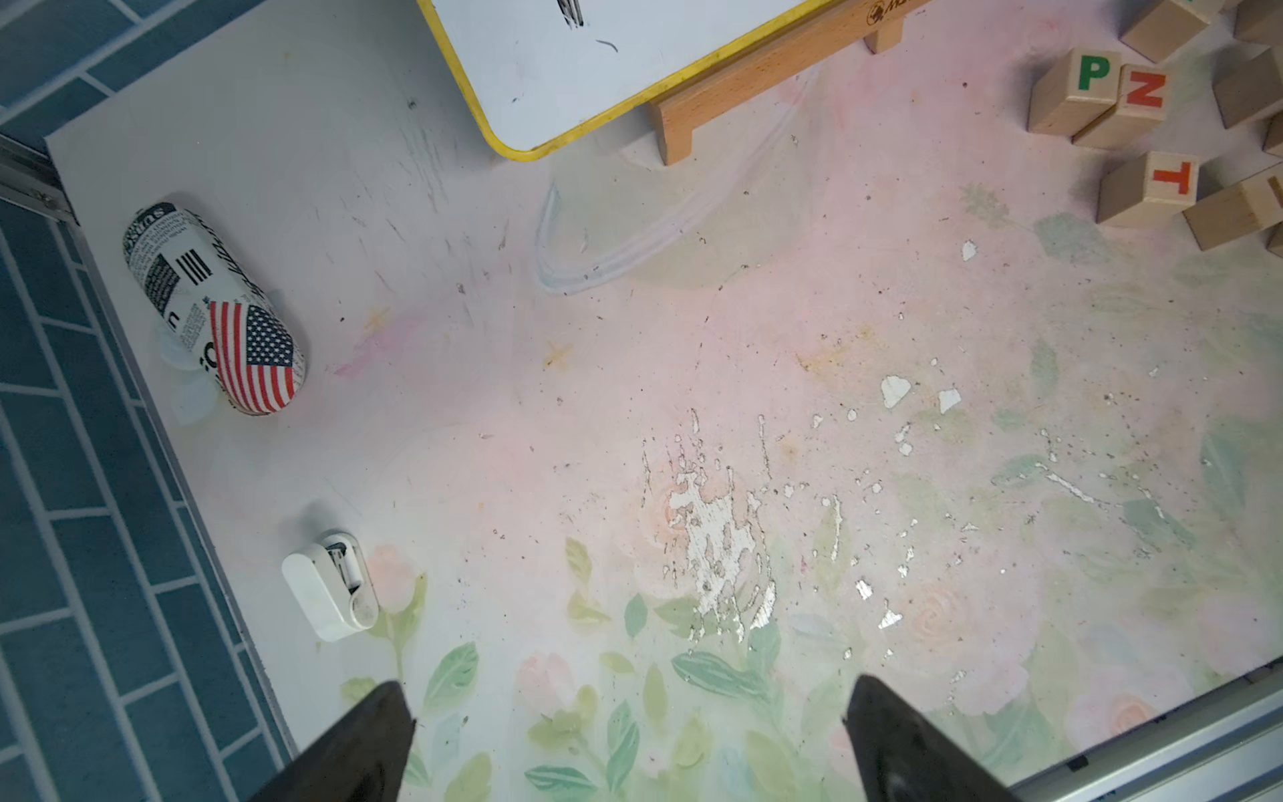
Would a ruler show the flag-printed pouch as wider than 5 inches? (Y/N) N
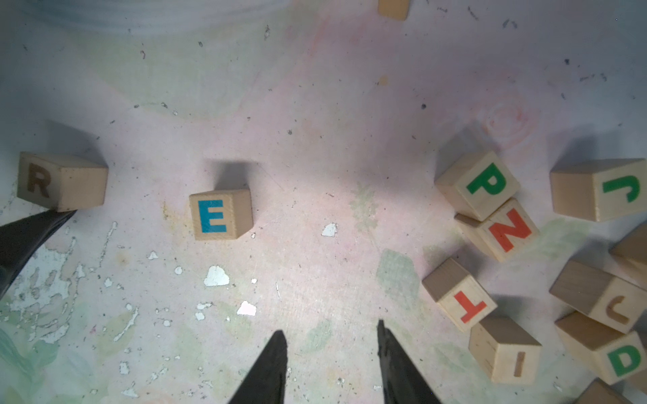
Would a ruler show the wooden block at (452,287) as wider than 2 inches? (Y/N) N
